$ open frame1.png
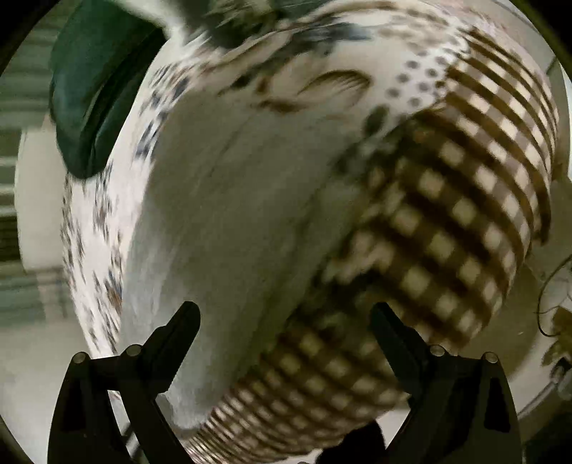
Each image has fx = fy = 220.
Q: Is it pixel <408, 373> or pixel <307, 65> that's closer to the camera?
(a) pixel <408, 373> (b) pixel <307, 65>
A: a
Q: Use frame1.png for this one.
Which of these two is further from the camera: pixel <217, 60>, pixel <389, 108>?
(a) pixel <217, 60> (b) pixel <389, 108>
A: a
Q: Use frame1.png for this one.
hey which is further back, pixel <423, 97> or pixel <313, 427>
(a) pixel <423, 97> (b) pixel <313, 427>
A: b
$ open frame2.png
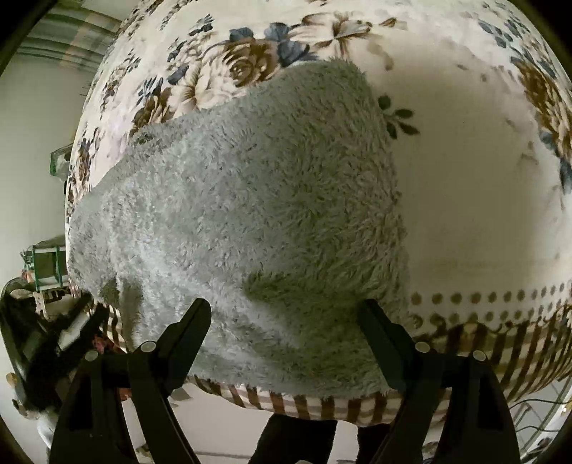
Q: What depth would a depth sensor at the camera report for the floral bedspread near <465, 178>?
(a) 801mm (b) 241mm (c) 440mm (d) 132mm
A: d
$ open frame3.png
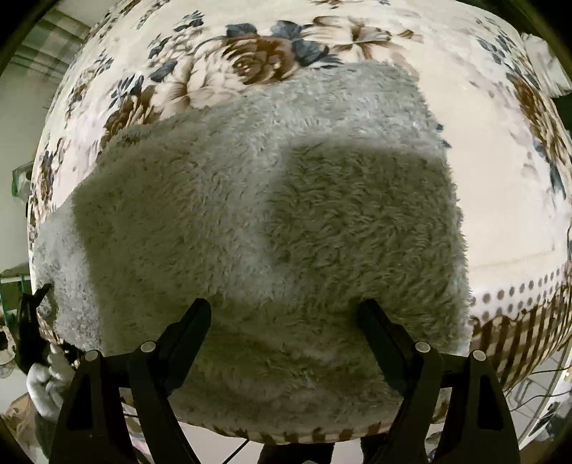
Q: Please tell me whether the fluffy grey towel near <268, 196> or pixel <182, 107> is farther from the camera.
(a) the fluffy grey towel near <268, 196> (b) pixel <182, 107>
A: b
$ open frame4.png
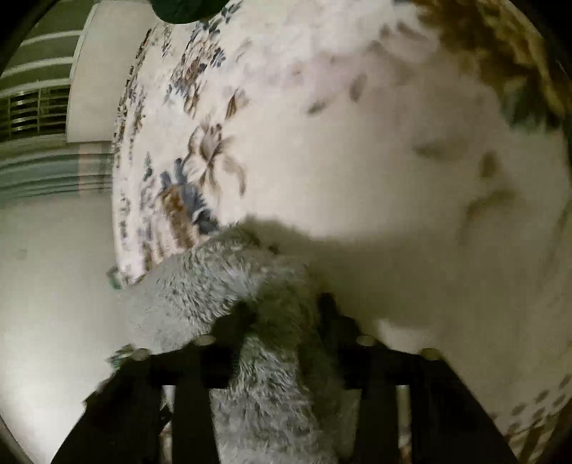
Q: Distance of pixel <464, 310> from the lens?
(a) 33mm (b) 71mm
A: b
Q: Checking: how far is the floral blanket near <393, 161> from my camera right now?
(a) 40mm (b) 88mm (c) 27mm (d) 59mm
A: b
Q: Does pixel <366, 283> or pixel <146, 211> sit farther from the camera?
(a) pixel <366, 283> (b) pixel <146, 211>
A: b
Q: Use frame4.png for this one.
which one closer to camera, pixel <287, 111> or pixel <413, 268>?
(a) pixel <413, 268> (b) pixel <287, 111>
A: a
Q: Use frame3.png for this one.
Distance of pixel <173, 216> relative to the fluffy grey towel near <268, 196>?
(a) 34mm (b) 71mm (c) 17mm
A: b
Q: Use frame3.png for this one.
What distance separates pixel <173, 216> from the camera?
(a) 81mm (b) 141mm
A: b
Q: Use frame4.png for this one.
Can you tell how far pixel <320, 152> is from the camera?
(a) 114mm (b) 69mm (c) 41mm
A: a
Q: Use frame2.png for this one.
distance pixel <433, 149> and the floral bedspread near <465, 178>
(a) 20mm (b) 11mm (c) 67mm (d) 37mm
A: d
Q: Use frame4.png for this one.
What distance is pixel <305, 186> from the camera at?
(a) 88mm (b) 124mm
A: b
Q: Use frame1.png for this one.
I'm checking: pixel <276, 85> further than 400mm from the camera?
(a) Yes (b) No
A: b
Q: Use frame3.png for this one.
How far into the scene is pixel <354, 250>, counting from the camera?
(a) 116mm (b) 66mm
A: a
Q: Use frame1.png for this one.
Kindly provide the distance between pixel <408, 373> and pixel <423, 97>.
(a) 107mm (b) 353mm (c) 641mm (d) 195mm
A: d
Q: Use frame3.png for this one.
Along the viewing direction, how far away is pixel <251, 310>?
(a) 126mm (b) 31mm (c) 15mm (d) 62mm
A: a
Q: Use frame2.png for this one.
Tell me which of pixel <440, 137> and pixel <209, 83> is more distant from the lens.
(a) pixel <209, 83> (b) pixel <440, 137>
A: a
